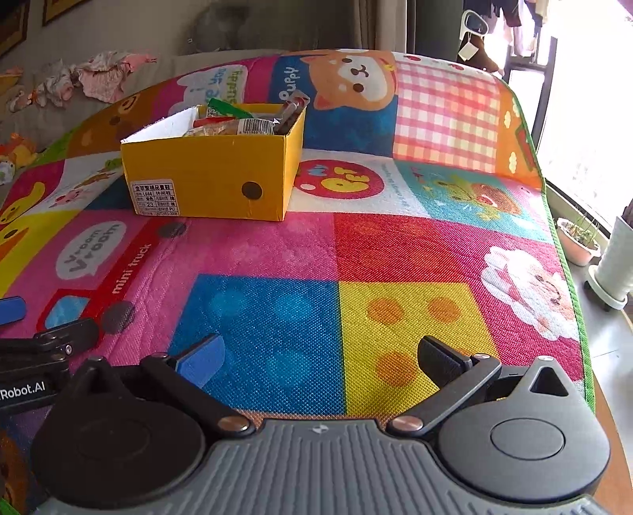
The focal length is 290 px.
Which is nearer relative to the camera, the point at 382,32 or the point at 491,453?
the point at 491,453

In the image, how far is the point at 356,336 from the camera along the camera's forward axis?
0.17 metres

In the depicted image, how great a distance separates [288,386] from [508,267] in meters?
0.21

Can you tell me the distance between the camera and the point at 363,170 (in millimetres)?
372

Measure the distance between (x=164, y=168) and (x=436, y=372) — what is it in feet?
0.81

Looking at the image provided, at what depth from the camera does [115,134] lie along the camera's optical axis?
37.9 cm

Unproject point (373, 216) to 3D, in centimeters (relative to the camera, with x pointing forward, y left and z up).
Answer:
(27.5, -5.0, 5.0)

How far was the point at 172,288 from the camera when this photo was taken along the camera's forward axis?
185 mm

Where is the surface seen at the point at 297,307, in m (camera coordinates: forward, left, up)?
(0.181, 0.014, -0.024)

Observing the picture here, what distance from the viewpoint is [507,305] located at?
190 mm

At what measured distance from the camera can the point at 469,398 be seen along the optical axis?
0.07 metres

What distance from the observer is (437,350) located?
0.367ft

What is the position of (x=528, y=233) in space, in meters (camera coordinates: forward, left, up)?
(0.288, -0.247, 0.041)

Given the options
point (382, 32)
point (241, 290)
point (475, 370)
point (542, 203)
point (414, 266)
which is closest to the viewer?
point (475, 370)

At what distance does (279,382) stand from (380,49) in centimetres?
85.0

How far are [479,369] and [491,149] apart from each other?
47.9cm

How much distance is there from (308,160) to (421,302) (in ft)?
0.88

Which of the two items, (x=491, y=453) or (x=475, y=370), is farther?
(x=475, y=370)

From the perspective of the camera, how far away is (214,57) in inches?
32.46

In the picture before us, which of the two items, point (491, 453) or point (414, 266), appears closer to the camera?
point (491, 453)

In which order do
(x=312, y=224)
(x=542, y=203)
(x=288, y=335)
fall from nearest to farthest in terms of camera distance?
(x=288, y=335) → (x=312, y=224) → (x=542, y=203)

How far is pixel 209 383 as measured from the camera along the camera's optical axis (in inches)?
5.37

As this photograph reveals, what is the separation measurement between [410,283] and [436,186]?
213mm
